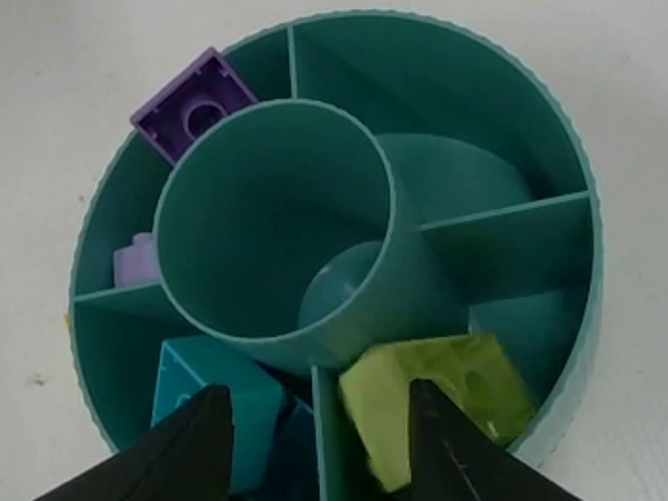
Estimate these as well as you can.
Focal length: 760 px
Aligning the TCP with the turquoise brick @ (196, 364) requires a shift to the left.
Ignoring sideways offset, the yellow square plastic brick @ (471, 366) is ahead of the fingertips along the gripper's axis by 3.0 centimeters.
Lining my fingers up with the yellow square plastic brick @ (471, 366) takes a sideways move of 3.7 centimeters right.
